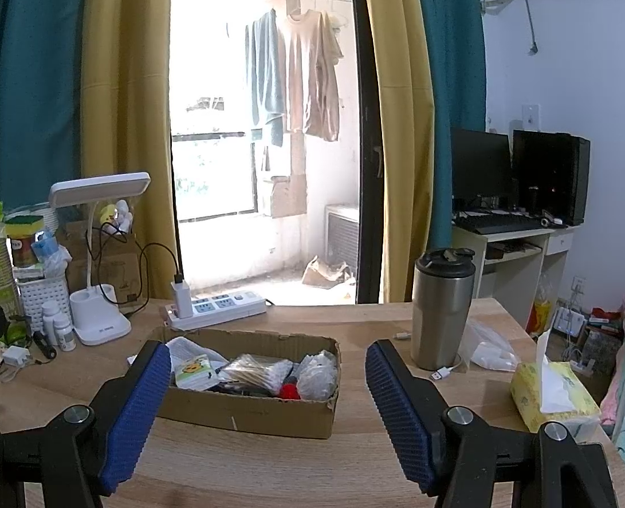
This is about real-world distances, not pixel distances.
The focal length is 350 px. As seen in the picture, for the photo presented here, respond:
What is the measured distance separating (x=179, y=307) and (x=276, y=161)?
218.3cm

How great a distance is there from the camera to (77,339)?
0.52 meters

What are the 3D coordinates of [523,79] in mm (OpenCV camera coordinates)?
(1320, -1031, 1670)

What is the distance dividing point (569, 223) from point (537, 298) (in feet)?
1.50

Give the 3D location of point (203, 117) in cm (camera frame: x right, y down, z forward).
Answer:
(-66.3, -85.7, 201.7)

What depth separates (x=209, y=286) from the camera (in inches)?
100.91

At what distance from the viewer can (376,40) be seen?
993 millimetres

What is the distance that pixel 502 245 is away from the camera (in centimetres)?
139.1

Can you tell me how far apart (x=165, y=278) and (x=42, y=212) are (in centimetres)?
34.1

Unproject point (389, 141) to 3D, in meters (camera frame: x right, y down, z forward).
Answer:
(0.250, -0.352, 1.059)

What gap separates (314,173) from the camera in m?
2.72

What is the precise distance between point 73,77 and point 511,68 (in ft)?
7.37

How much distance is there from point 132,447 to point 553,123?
223.3 centimetres

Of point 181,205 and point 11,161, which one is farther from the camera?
point 181,205

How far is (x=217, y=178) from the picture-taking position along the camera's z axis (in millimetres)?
2467

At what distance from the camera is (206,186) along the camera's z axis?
243.7 centimetres

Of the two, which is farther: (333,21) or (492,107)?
(492,107)

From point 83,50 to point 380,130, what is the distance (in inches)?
42.46

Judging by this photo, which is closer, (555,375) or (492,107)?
(555,375)

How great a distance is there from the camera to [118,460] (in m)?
0.06

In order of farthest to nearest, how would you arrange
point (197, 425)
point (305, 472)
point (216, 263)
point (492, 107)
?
1. point (216, 263)
2. point (492, 107)
3. point (197, 425)
4. point (305, 472)

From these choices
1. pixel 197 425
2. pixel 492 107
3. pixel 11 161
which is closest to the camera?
pixel 197 425

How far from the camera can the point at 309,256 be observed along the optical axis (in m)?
2.96
